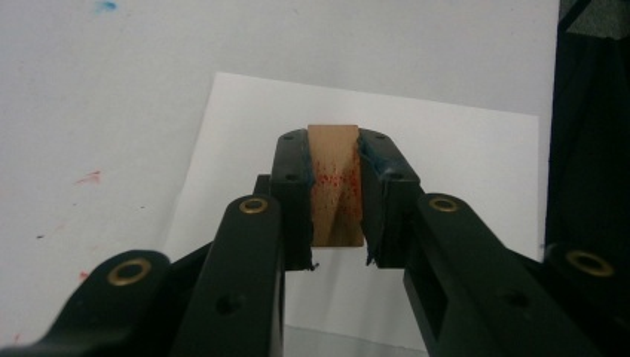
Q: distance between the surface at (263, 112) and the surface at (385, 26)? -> around 7.3 centimetres
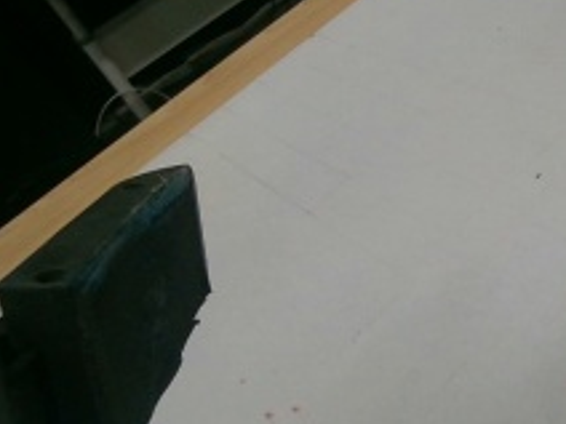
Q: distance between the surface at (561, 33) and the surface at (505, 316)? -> around 19.5 centimetres
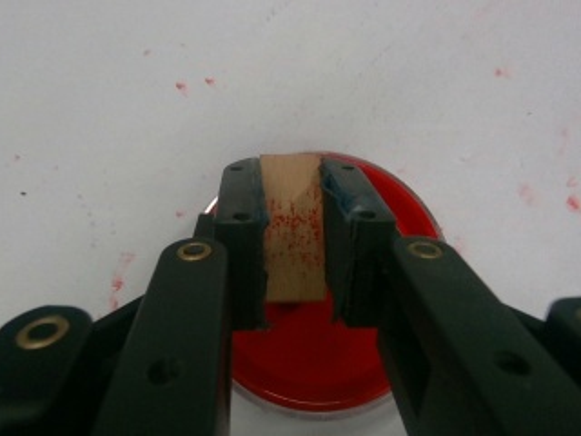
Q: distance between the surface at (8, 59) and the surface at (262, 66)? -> around 11.3 centimetres
